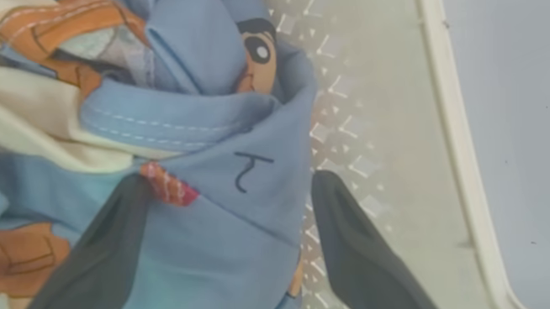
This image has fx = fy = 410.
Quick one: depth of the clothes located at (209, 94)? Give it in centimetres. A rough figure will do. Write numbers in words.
Ten centimetres
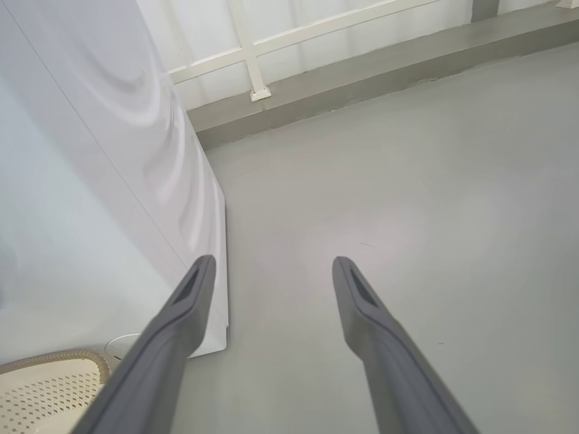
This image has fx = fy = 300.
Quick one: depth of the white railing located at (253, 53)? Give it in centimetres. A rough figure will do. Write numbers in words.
One hundred seven centimetres
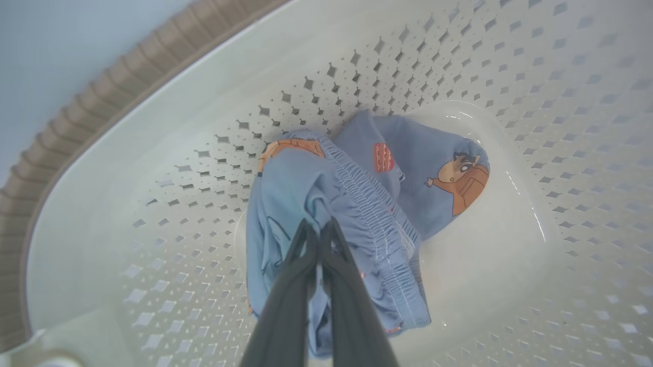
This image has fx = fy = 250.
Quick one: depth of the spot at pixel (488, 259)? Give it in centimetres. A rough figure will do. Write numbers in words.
Twenty centimetres
